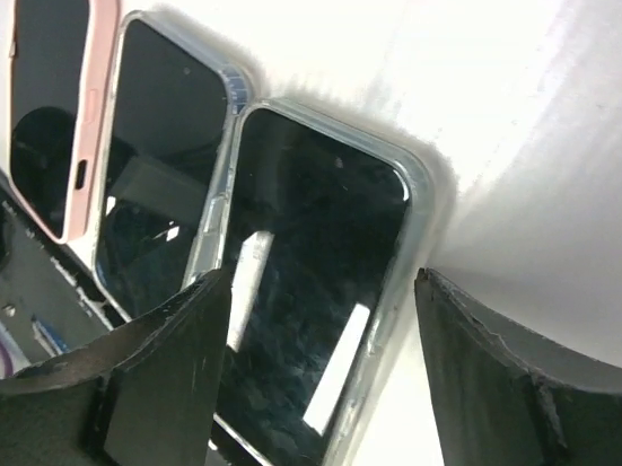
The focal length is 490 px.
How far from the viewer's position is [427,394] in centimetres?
15.9

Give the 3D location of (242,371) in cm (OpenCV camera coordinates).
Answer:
(-2.9, 5.9, 20.8)

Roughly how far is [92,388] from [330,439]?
13.7 centimetres

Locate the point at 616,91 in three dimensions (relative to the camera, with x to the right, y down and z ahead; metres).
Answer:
(0.070, -0.032, 0.107)

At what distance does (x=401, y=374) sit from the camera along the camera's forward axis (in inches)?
6.46

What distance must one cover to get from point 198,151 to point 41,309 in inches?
9.07

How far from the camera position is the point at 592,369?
7.3 cm

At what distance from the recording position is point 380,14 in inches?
5.47

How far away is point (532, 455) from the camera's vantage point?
6.5 cm

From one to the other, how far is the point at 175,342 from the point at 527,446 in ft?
0.210

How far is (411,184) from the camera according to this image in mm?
136

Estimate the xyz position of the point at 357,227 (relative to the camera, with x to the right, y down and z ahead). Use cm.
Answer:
(1.4, -0.2, 15.1)

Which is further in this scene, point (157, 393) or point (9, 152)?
point (9, 152)

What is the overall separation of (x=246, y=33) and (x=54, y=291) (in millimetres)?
242

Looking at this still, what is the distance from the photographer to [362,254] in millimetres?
152

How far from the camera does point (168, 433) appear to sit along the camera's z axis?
0.092 meters

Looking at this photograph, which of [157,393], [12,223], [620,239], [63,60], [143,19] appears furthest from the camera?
[12,223]

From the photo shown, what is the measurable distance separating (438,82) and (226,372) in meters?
0.151

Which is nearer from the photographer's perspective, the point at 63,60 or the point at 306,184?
the point at 306,184

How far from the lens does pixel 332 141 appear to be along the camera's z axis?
14.8 cm

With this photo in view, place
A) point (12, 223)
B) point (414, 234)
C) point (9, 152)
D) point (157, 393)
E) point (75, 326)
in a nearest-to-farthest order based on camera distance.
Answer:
point (157, 393), point (414, 234), point (9, 152), point (75, 326), point (12, 223)

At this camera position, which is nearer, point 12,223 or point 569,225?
point 569,225
